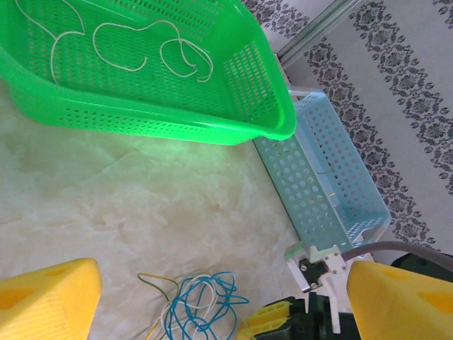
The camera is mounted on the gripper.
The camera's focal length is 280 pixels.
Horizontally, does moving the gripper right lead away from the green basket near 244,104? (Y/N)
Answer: N
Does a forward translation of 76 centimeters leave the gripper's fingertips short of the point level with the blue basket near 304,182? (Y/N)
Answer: N
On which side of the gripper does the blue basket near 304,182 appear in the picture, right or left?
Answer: right
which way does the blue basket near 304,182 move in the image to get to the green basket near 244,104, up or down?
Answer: up
